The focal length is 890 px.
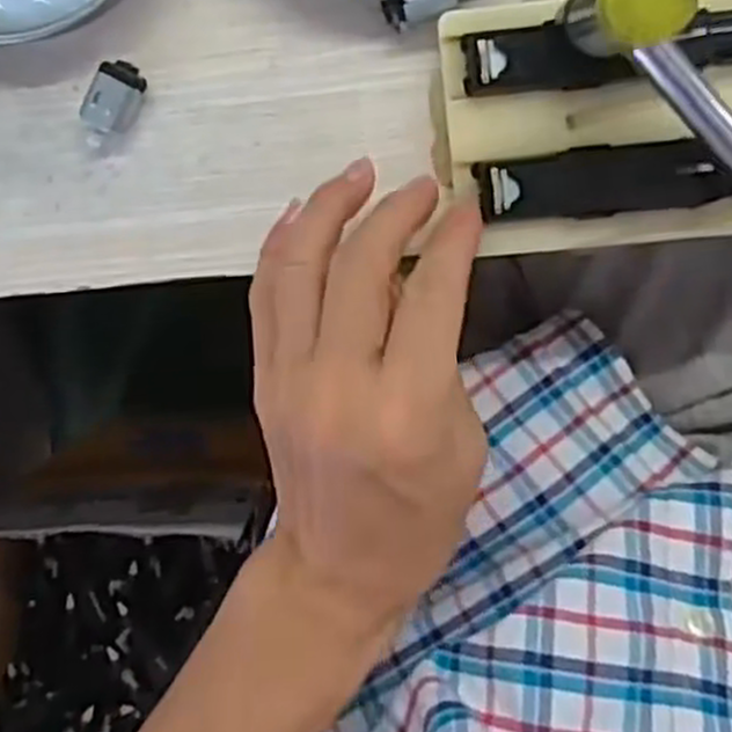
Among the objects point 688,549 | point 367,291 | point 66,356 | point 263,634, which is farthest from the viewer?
point 66,356

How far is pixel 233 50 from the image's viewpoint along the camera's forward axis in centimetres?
33.5

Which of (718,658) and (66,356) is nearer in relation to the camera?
(718,658)

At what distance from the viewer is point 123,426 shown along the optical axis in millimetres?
1005

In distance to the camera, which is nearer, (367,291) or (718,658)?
(367,291)

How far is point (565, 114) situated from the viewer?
12.28 inches

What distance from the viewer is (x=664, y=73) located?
27.0 centimetres

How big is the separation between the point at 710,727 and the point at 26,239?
302mm

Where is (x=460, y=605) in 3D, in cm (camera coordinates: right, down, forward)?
(3.8, 9.5, 39.8)

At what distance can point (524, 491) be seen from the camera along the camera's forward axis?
399mm

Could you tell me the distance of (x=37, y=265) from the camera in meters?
0.349

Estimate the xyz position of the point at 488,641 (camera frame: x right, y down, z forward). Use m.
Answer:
(0.042, 0.094, 0.347)

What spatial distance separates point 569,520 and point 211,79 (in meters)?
0.233

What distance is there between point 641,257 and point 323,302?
7.17 inches

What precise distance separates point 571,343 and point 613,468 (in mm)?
54

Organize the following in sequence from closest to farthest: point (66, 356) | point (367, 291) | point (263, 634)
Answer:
point (367, 291)
point (263, 634)
point (66, 356)

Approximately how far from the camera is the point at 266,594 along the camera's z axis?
32.0 centimetres

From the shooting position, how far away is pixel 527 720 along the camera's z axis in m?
0.336

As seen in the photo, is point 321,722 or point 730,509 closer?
point 321,722

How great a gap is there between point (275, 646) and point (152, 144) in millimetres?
188

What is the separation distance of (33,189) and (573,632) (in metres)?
0.262

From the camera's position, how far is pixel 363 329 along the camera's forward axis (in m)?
0.286

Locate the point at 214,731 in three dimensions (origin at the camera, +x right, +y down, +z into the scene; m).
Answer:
(-0.051, 0.117, 0.318)
